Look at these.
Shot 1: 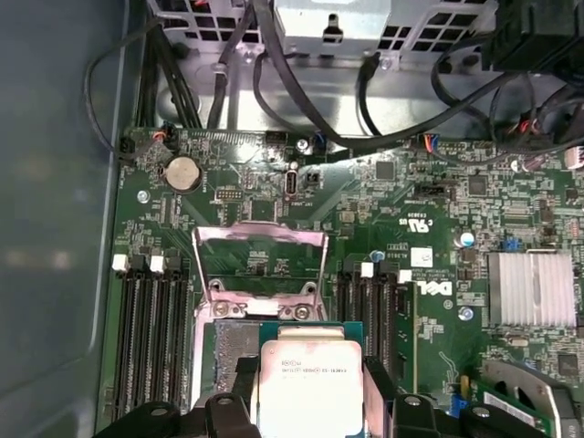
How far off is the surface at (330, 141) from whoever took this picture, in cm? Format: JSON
{"answer_cm": 22.5}
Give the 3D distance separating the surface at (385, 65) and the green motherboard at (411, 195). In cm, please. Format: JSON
{"answer_cm": 9.4}
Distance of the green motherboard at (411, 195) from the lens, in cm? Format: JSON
{"answer_cm": 22.2}
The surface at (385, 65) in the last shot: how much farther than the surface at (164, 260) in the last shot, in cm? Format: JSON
{"answer_cm": 4.7}
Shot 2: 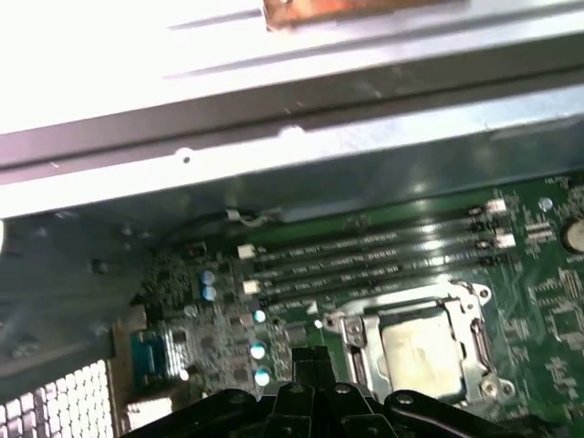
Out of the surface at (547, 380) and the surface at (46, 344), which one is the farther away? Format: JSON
{"answer": "surface at (547, 380)"}
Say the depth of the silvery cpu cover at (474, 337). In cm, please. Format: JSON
{"answer_cm": 20.8}
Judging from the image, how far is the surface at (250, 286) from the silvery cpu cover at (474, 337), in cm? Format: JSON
{"answer_cm": 13.3}
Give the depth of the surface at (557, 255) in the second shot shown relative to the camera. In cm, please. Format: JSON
{"answer_cm": 22.0}
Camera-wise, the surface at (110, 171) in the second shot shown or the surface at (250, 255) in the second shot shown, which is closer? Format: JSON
{"answer": "surface at (110, 171) in the second shot shown"}
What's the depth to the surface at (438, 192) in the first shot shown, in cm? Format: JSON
{"answer_cm": 21.4}
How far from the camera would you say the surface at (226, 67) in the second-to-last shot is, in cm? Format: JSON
{"answer_cm": 24.3}
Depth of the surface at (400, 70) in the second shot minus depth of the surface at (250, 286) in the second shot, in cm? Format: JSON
{"answer_cm": -12.6}
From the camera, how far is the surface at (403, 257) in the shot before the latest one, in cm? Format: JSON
{"answer_cm": 21.7}
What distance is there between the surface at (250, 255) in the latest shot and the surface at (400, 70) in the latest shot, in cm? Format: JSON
{"answer_cm": 14.6}
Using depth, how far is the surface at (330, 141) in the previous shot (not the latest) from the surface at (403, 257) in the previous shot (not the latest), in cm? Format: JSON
{"answer_cm": 8.3}
